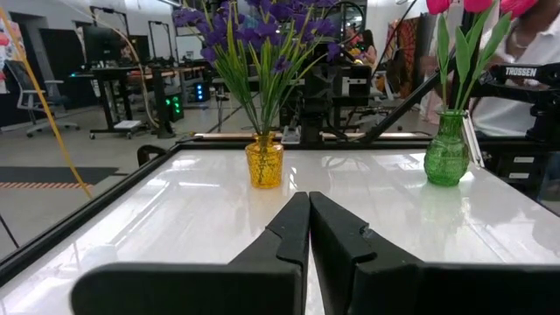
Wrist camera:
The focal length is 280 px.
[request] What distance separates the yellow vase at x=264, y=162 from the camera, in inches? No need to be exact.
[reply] About 21 inches
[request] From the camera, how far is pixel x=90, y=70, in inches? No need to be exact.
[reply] About 158 inches
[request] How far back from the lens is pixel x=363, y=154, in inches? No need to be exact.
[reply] About 28 inches
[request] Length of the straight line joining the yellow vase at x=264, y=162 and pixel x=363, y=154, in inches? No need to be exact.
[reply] About 12 inches
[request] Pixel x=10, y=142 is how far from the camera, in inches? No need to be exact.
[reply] About 165 inches
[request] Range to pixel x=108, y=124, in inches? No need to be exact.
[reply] About 174 inches
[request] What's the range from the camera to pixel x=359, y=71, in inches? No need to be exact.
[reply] About 23 inches
